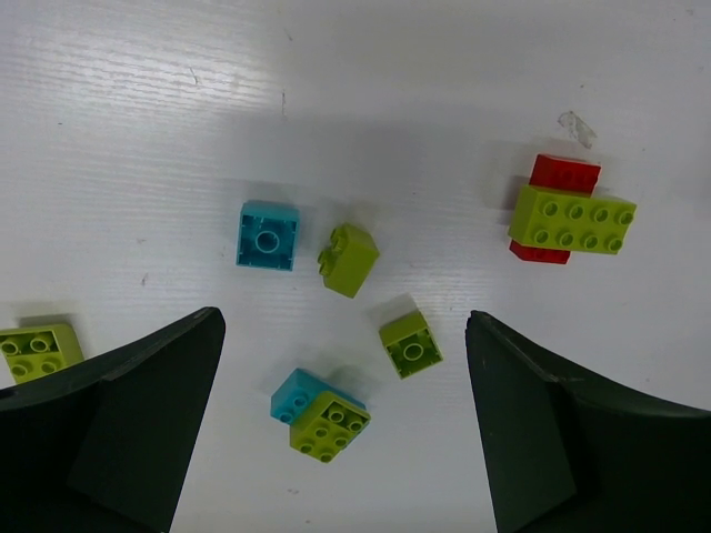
1. Left or right: which lateral move takes the gripper away from the small green brick at pixel [553, 219]?
a. right b. left
b
2. Moving forward 16 centimetres, would the gripper's fingertips stop short of the red lego at pixel [563, 174]?
a. No b. Yes
a
3. which way should the red lego at pixel [563, 174] move sideways to be horizontally centered in the image? choose one please.
a. left b. right
a
4. After the gripper moves 6.9 centimetres in its pointing direction, are the fingertips short of the point level with the small green brick at pixel [553, 219]?
a. Yes b. No
a
